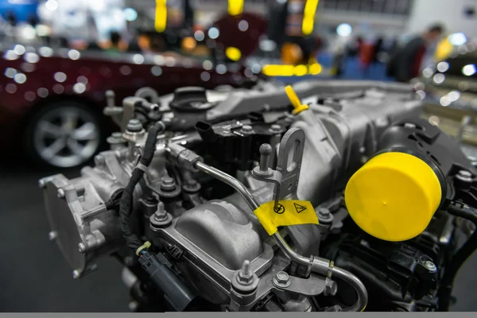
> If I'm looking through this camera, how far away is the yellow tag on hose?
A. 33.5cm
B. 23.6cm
A.
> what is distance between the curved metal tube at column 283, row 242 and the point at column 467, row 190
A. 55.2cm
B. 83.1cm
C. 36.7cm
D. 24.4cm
D.
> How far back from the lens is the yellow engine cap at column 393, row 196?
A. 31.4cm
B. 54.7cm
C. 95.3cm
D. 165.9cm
A.
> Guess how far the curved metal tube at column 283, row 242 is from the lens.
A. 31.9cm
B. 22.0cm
A.
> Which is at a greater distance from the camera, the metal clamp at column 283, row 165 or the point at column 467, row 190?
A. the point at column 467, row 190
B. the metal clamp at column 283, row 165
A.
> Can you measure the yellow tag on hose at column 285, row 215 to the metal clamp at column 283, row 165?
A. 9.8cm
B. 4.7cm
B.
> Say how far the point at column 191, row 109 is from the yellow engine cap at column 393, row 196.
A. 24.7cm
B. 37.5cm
A.
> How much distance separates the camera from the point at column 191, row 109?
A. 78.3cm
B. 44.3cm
B.
